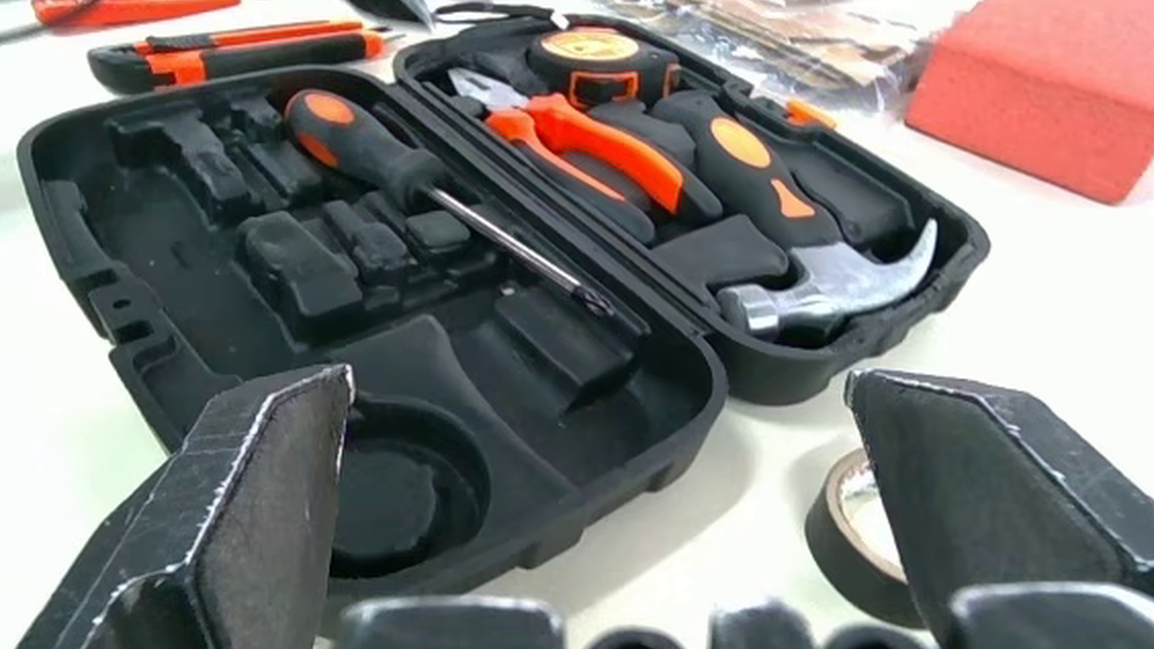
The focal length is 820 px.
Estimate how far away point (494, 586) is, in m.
0.20
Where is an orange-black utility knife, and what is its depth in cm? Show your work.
Pixel: (240, 50)
Endpoints: (94, 73), (378, 31)
Apparent size = √((378 - 94)² + (73 - 31)²) = 287 px
Physical size ≈ 13.9 cm
Distance = focal length · physical size / apparent size = 820 · 13.9 / 287 = 39.7 cm
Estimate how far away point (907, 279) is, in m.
0.28
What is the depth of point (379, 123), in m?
0.33
